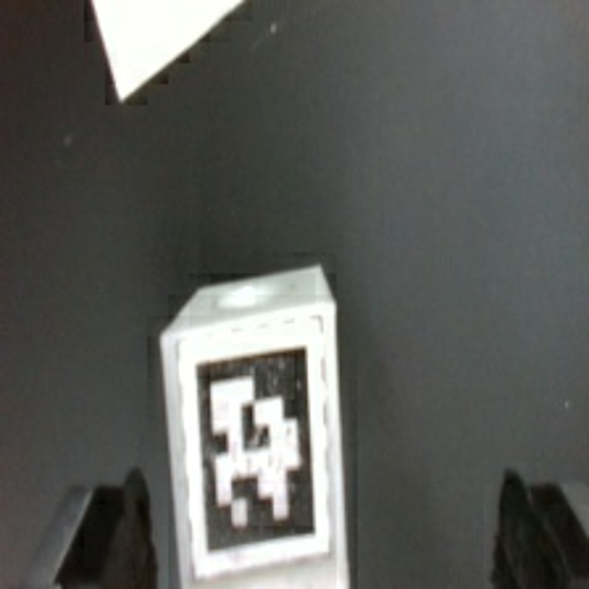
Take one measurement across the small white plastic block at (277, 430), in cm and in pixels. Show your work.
Real span ≈ 2.9 cm
Edges: (168, 436), (336, 428)
Span in the image = √((336 - 168)² + (436 - 428)²) = 168 px
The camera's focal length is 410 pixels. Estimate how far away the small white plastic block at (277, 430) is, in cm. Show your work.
Distance = focal length · real span / span in the image = 410 · 2.9 / 168 = 7.1 cm
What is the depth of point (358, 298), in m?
0.10
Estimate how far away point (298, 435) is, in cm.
7.4
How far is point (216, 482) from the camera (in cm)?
7.4
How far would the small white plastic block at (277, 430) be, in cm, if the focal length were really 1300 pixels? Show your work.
Distance = focal length · real span / span in the image = 1300 · 2.9 / 168 = 22.4 cm
